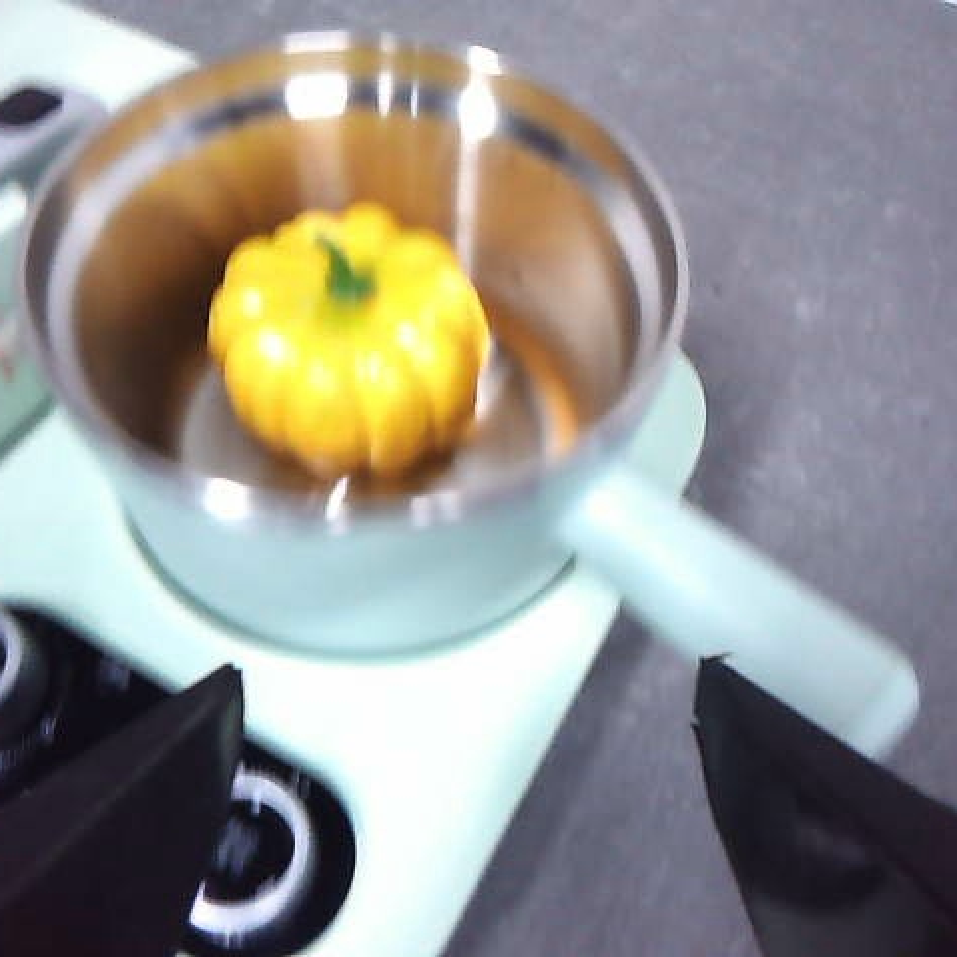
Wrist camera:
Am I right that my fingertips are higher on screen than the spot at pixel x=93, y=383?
No.
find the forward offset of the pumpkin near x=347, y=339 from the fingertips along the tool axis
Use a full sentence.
Only counting the approach direction, the pumpkin near x=347, y=339 is forward of the fingertip plane by 13.9 cm.
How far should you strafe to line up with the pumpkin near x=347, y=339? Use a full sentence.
Centering the tool tip on the pumpkin near x=347, y=339 calls for a sideways translation of 3.3 cm left.
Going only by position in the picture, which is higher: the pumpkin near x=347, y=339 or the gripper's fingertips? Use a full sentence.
In the picture, the pumpkin near x=347, y=339 appears higher than the gripper's fingertips.
